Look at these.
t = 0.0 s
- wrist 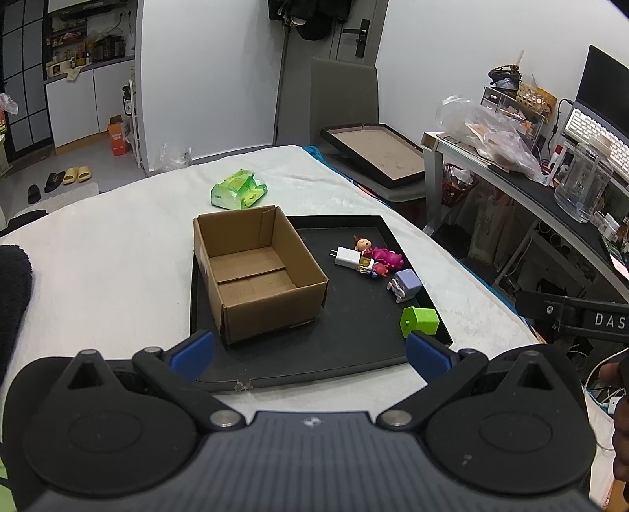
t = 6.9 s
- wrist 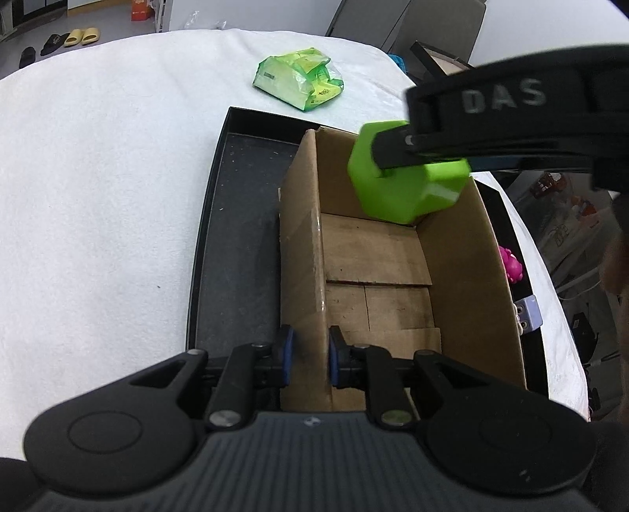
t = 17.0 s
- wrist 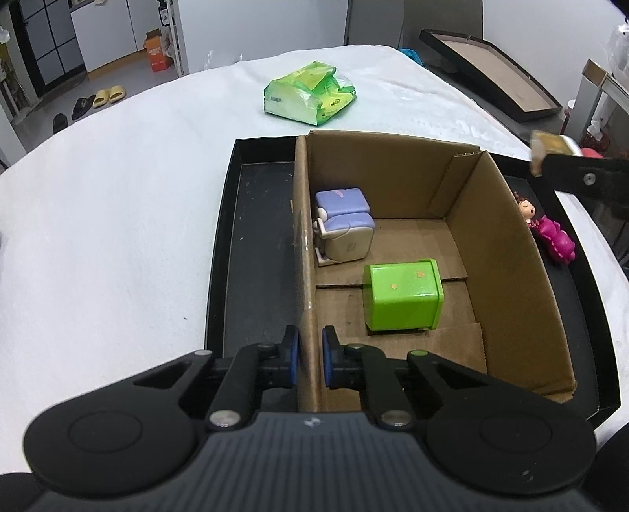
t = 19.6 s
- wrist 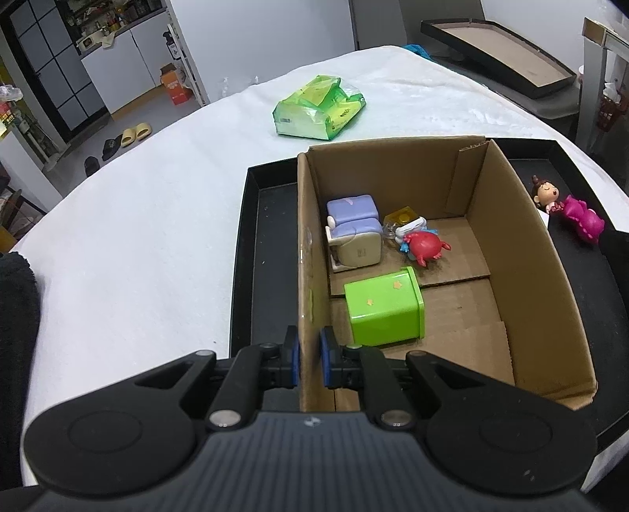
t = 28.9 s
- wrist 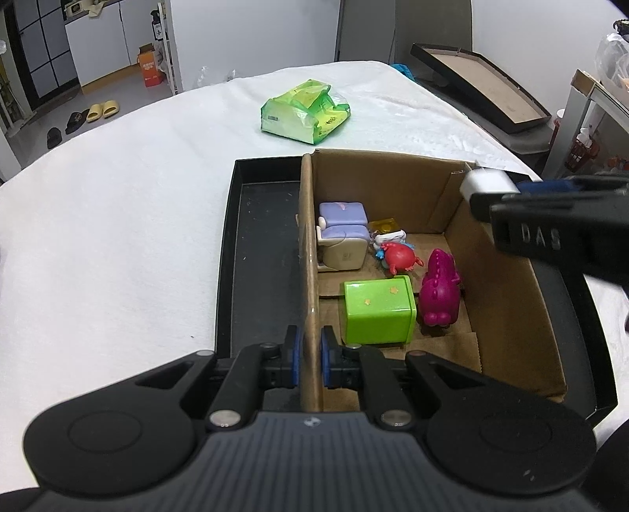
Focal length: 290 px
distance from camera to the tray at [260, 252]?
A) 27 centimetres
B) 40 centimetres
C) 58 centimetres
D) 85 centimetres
A
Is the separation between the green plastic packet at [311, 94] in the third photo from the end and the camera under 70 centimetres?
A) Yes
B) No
A
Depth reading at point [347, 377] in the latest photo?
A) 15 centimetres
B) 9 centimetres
B
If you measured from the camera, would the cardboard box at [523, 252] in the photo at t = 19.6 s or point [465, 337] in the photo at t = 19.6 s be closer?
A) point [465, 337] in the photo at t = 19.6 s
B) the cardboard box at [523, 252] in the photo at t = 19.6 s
B
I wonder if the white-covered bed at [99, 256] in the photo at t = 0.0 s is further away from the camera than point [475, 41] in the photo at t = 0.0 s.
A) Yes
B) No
B
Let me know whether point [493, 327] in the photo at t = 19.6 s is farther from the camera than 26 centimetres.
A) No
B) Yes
A
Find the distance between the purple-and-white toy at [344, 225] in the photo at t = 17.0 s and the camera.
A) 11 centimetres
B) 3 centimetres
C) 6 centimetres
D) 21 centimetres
D
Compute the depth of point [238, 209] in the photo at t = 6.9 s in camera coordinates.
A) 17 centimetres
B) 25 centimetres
B
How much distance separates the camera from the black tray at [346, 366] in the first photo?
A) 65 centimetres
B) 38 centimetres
B
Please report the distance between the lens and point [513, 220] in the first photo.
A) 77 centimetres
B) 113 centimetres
A
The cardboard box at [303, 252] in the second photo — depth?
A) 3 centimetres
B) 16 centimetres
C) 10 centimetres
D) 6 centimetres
B
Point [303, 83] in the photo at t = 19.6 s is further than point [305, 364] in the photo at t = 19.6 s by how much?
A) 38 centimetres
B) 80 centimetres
A
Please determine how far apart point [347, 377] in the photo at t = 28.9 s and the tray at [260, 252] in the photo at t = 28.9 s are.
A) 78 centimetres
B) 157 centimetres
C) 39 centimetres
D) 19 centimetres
D
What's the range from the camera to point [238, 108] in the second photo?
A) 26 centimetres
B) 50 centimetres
A
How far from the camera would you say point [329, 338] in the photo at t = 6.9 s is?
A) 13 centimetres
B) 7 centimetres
A
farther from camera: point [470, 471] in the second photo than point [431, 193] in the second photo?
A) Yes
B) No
B
